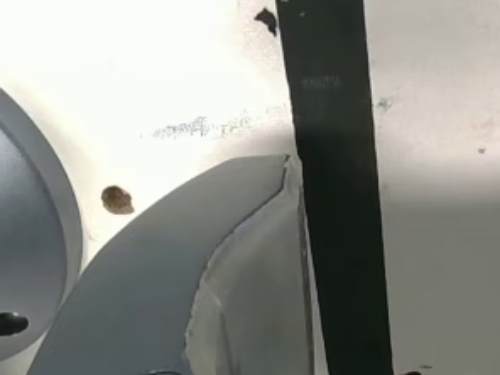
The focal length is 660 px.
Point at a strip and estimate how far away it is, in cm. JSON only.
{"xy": [331, 139], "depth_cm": 16.7}
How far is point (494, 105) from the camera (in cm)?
15.9
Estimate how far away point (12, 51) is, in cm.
16.6
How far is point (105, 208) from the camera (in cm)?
18.5
